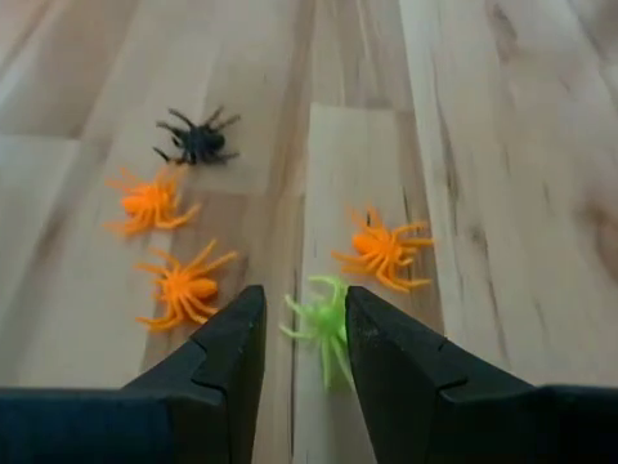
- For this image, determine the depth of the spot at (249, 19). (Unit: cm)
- Around 20.3 centimeters.
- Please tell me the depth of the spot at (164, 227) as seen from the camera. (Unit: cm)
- I'd say 13.6 centimeters.
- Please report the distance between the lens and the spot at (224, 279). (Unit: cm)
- Maybe 13.1 centimeters.
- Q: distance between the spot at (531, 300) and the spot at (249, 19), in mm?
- Somewhere around 173 millimeters.
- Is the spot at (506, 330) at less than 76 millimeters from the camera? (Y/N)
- N
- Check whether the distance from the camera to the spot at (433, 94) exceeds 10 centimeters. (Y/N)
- Y
